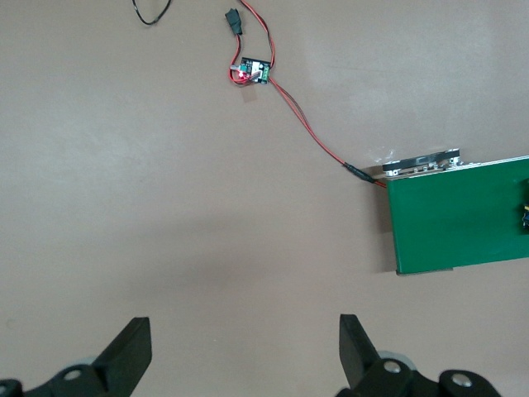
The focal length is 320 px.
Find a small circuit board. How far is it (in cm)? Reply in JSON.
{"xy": [256, 69], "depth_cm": 52.4}
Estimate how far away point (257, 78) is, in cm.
52.7
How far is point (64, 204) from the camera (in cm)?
60.9
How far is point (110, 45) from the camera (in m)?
0.551
